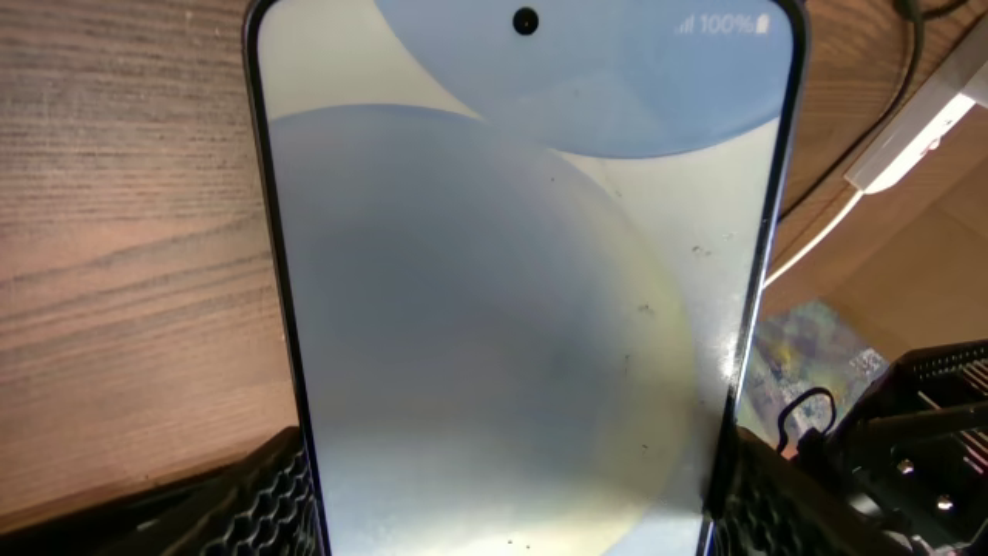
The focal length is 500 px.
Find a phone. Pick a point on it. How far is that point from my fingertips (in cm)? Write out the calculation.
Where the fingertips would meet: at (490, 456), depth: about 9.5 cm
Phone: at (522, 149), depth: about 7.1 cm
Forward = object depth - fingertip depth = 7.1 - 9.5 = -2.4 cm
Right of the fingertips: about 0.5 cm
Down from the fingertips: about -5.2 cm
Total distance = sqrt(forward^2 + right^2 + down^2) = sqrt((-2.4)^2 + 0.5^2 + (-5.2)^2) = 5.7 cm
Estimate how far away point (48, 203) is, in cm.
14.9
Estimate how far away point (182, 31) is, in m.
0.133
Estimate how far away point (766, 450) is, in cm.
8.3
